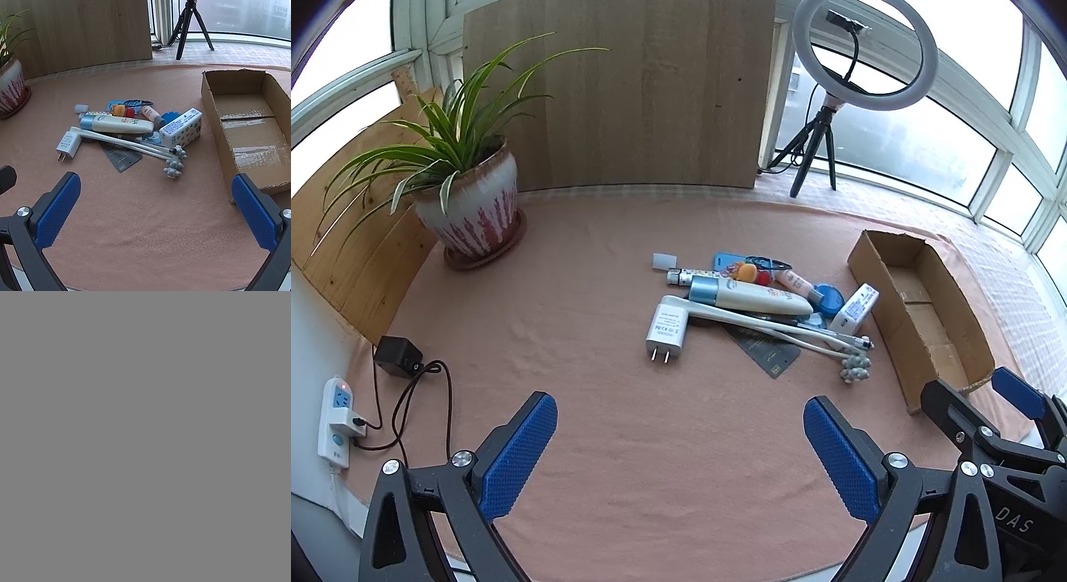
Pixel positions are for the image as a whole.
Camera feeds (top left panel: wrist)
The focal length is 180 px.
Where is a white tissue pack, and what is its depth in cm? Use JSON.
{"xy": [182, 126], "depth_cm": 28.1}
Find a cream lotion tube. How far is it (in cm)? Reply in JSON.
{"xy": [118, 125], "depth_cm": 32.8}
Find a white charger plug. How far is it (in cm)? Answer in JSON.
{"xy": [69, 142], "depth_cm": 31.7}
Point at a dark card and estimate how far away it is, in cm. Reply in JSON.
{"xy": [120, 155], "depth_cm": 31.6}
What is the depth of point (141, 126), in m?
0.326
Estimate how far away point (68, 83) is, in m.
0.497
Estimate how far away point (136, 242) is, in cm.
21.5
